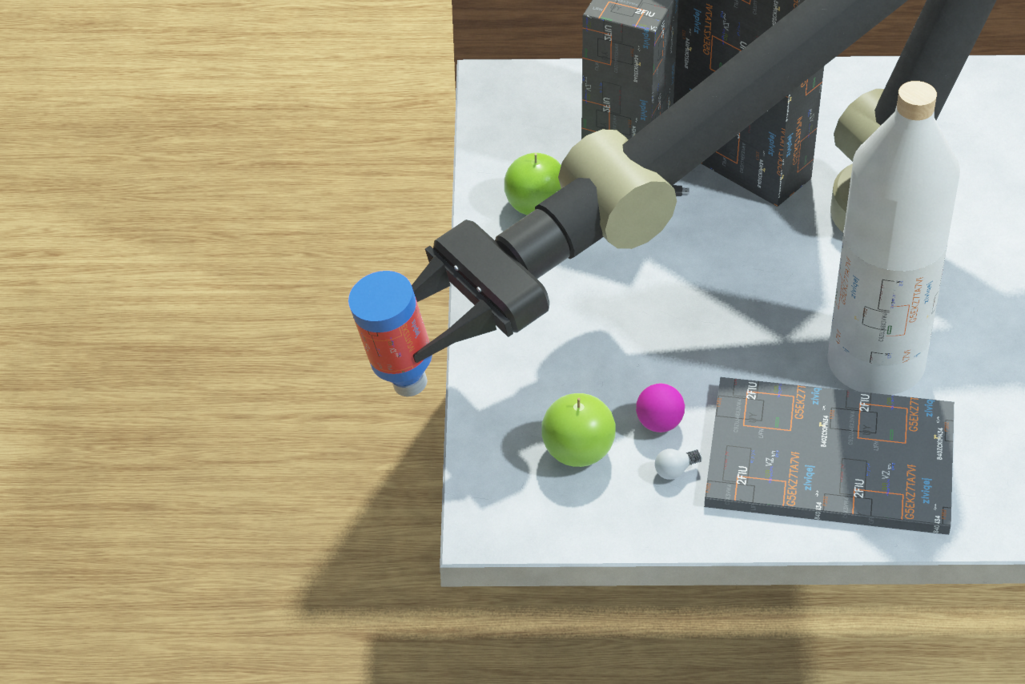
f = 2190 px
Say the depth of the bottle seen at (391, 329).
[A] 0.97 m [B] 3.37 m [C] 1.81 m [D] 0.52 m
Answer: C
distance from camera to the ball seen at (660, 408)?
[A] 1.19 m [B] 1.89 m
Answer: B
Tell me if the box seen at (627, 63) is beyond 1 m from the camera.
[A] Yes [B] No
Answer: A
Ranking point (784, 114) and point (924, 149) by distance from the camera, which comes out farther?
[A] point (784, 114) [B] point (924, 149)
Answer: A
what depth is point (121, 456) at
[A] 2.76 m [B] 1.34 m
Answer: A
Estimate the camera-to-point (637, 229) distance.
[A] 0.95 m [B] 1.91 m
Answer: B
